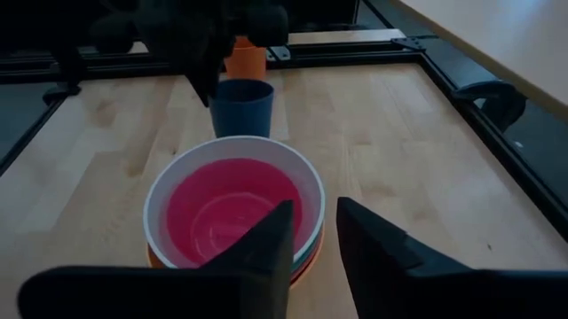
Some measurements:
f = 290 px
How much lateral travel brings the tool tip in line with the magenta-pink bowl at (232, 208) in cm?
left 7.0 cm
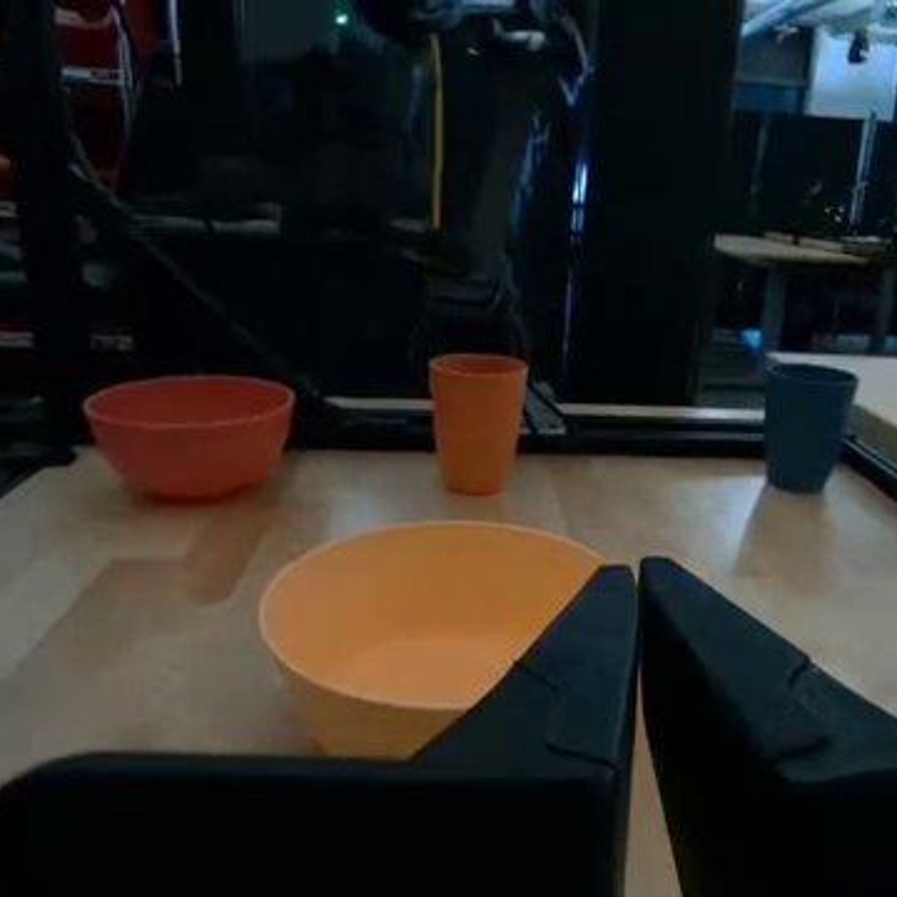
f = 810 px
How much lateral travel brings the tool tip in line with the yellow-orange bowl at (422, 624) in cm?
left 8.2 cm
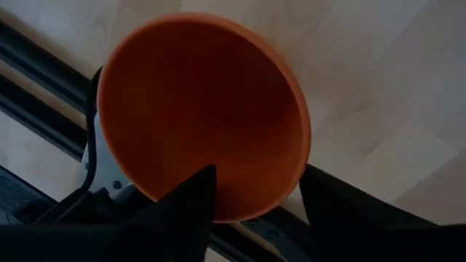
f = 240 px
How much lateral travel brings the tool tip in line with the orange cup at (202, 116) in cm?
left 3.0 cm
